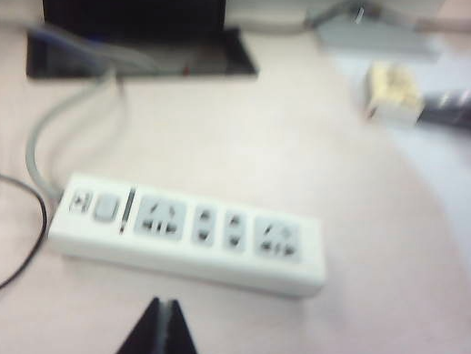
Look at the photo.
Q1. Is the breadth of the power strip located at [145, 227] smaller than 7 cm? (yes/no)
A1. yes

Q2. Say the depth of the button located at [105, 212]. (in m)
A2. 0.295 m

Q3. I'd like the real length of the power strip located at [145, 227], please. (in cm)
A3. 19.3 cm

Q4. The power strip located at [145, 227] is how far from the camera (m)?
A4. 0.293 m

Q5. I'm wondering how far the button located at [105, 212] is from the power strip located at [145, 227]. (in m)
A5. 0.031 m

